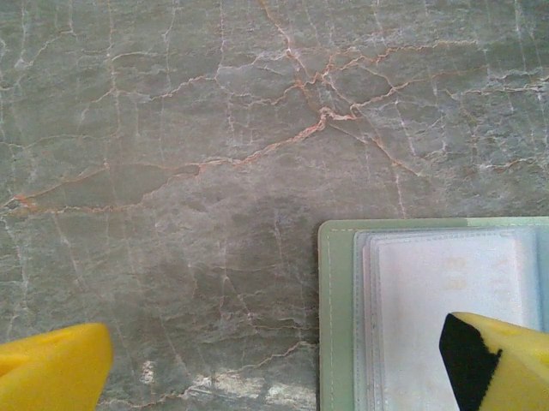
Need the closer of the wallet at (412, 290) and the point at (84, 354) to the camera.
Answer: The point at (84, 354)
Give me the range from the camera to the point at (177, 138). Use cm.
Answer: 13.4 cm
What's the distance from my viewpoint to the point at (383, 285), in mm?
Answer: 124 mm
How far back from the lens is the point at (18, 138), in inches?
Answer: 5.3 in
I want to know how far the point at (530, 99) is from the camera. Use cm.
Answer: 13.6 cm
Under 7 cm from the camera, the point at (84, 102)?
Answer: No
